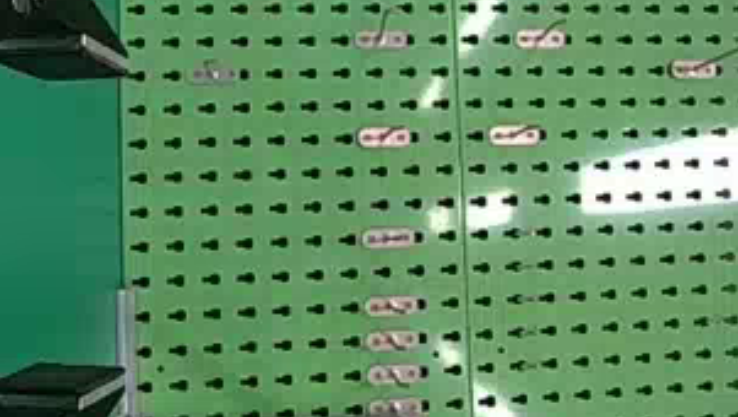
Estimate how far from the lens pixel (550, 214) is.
811 millimeters.
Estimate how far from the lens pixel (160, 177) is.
758 millimeters.
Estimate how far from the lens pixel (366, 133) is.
791 millimeters.
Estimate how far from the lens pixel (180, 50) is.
772 millimeters.
